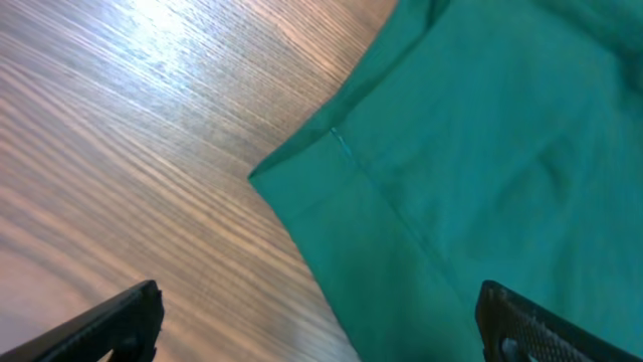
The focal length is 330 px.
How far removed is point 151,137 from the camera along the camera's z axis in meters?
0.233

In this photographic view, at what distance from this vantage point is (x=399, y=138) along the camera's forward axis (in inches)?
10.26

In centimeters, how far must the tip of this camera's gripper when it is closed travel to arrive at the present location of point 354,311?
17.5

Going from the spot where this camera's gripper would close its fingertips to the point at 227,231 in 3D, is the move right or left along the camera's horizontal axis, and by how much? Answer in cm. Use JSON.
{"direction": "left", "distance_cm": 7.2}

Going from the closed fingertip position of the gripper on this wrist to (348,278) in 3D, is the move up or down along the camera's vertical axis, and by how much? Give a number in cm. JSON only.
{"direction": "down", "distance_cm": 4.0}

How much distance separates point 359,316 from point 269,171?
0.133m

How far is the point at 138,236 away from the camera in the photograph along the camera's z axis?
24.0 cm

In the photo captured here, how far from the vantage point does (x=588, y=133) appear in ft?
0.964

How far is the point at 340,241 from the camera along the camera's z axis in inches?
9.80

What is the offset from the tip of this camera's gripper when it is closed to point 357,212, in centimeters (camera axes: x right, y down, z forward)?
(2.8, -1.0, 15.8)

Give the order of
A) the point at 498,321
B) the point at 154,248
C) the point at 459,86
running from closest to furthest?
the point at 498,321 → the point at 154,248 → the point at 459,86

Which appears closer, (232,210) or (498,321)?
(498,321)

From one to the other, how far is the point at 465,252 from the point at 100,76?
309 mm

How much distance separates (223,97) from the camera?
0.239 meters

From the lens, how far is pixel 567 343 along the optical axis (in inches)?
2.43

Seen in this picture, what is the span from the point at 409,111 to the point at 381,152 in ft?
0.133

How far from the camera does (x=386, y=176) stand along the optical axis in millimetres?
260

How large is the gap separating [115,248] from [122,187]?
0.046 m

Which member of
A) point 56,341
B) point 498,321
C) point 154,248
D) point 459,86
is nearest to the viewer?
point 56,341

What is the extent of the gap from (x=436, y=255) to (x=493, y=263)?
55 millimetres

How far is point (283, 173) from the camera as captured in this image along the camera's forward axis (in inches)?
9.68

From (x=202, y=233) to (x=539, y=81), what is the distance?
30.6 cm

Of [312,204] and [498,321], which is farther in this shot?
[312,204]

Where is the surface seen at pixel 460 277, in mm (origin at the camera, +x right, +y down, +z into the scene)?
(117, 81, 275)

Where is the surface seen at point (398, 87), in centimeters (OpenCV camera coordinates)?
(6.0, -7.4, 25.8)

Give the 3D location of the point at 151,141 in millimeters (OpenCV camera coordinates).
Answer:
(-123, -29, 234)

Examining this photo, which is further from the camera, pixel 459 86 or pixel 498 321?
pixel 459 86
